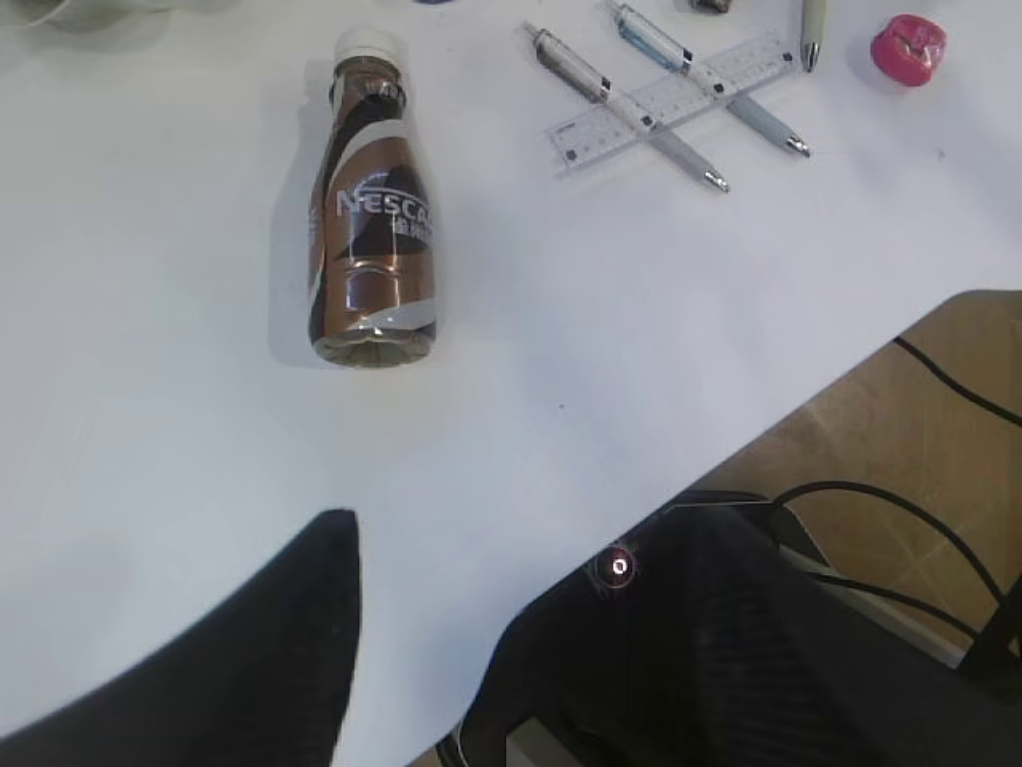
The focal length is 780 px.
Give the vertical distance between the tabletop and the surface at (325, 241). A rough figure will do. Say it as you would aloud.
five centimetres
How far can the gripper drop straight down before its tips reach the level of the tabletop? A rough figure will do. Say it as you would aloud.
twenty-six centimetres
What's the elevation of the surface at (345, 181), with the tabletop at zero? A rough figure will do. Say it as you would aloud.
five centimetres
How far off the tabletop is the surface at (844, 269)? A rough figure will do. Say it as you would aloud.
zero centimetres
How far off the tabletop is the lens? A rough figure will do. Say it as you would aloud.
thirty-nine centimetres
